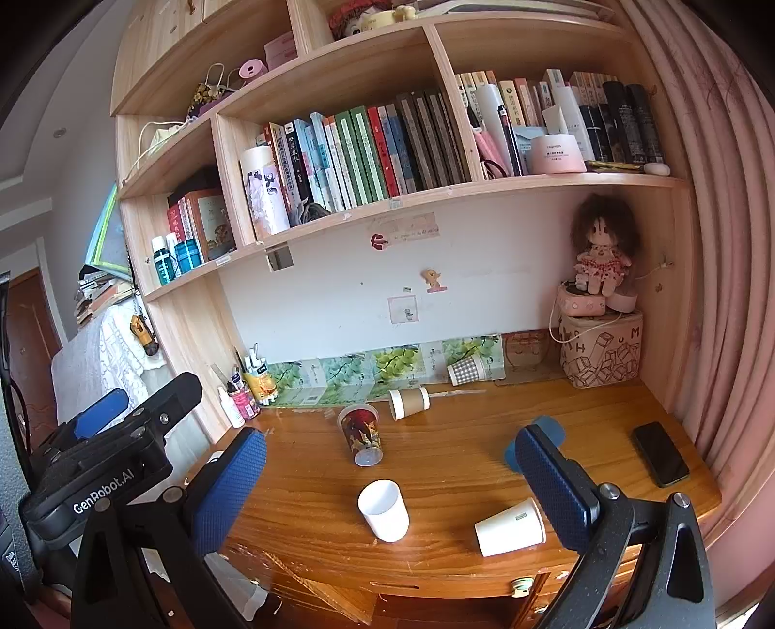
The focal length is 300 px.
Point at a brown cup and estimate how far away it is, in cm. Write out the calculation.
Location: (409, 402)
Edge pixels: (390, 406), (430, 401)
Apparent size = sqrt((430 - 390)^2 + (406 - 401)^2) = 40 px
True size: about 9.2 cm
Distance from the camera = focal length * true size / apparent size = 300 * 9.2 / 40 = 69.0 cm
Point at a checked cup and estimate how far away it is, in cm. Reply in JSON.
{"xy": [467, 370], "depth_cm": 70.5}
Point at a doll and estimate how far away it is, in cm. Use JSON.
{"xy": [600, 251], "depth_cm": 50.5}
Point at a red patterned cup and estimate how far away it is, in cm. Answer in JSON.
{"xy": [361, 434], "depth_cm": 55.2}
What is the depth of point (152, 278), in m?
0.57
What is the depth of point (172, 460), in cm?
63.5
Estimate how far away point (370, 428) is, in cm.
56.8
